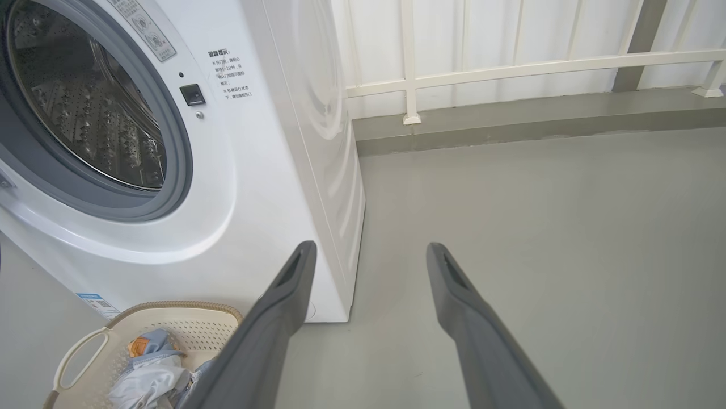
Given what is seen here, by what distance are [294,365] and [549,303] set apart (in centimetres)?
48.0

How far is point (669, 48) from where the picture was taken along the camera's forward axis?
93.9 centimetres

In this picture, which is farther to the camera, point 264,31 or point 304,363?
point 304,363

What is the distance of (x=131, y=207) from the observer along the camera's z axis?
425 mm

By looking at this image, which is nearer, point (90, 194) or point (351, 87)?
point (90, 194)

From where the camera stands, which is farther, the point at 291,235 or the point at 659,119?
the point at 659,119

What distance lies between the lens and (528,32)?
94.0 cm

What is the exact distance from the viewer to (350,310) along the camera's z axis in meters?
0.570

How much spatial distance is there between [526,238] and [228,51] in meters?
0.675

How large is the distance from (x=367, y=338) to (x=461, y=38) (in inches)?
39.38

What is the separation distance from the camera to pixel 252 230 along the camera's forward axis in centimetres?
39.8

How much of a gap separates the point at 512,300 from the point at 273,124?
0.520 m

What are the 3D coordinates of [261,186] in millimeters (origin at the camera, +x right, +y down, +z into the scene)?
(-127, -21, 350)

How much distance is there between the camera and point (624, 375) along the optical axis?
15.46 inches

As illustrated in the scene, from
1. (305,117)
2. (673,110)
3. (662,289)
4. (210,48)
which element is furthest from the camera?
(673,110)

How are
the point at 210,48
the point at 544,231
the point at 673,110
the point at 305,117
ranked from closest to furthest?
the point at 210,48, the point at 305,117, the point at 544,231, the point at 673,110

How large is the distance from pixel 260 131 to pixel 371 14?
853 mm

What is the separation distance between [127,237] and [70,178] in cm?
13.0

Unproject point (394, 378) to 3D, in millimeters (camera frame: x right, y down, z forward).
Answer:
(52, 287, 453)

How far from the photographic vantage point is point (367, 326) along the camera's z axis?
53.6 cm

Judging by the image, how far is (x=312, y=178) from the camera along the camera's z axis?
387 millimetres

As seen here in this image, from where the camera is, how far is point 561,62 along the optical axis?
0.945 m

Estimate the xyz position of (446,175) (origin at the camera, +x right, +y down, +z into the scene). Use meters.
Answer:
(0.274, -0.090, 0.909)
